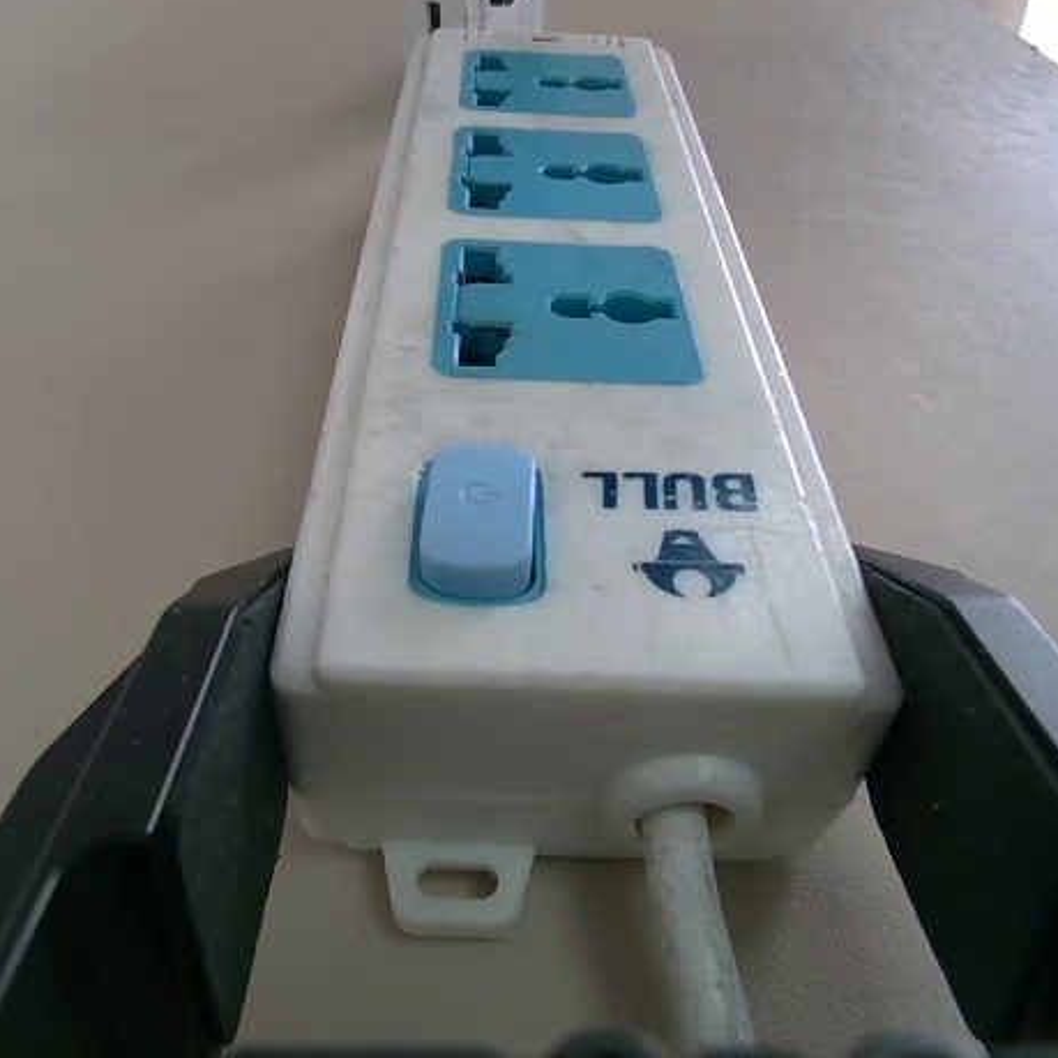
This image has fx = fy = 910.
**Question:** At the same distance, could all of the power strip be captured in a frame sized to just contain the blue switch?
**Answer:** no

**Question:** Which of the power strip or the blue switch would leave more free room in a box after being packed?
**Answer:** the blue switch

